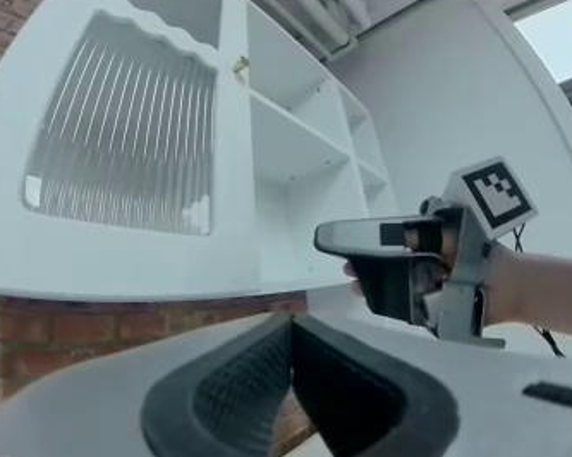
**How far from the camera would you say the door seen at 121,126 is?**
22.8 centimetres.

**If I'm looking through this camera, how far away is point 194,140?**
29.0 centimetres.

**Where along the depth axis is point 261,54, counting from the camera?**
64.0 centimetres.

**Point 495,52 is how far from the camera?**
88.2 centimetres.

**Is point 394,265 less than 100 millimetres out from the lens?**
No.

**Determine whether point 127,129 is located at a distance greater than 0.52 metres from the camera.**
No.

